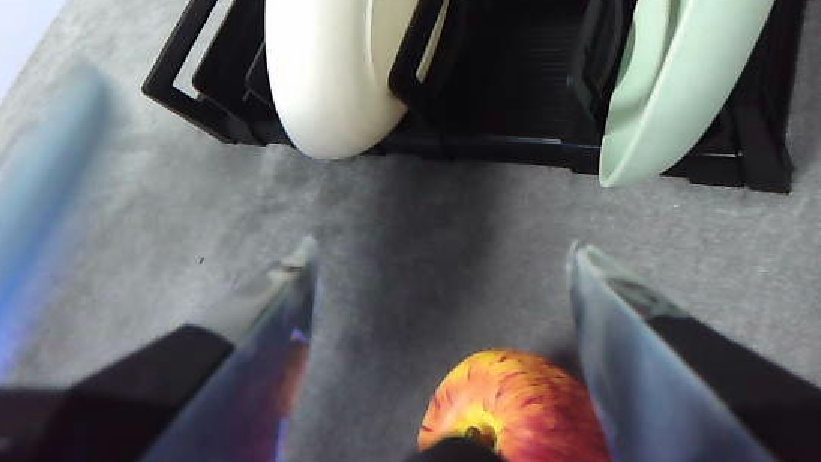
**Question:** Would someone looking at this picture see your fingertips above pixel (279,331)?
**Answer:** Yes

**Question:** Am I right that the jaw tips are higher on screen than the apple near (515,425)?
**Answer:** Yes

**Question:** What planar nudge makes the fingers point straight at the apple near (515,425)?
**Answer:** Right by 2.5 centimeters and down by 11.2 centimeters

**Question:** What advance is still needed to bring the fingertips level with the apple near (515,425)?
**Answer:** 7.2 centimeters

